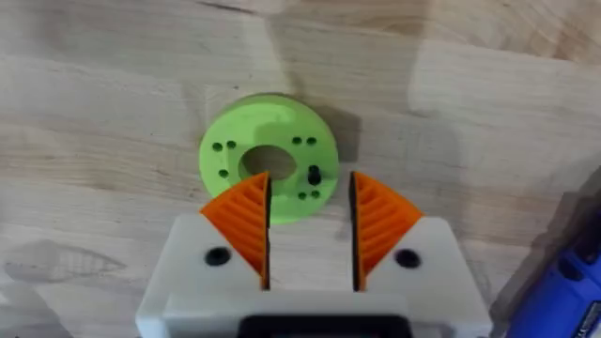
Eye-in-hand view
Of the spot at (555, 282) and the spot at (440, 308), the spot at (440, 308) is higher.
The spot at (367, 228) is 0.117 m above the table.
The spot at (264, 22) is 0.000 m above the table.
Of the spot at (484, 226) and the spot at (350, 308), the spot at (350, 308) is higher.
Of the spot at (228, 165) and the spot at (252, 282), the spot at (252, 282) is higher.
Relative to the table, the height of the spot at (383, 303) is 0.152 m.
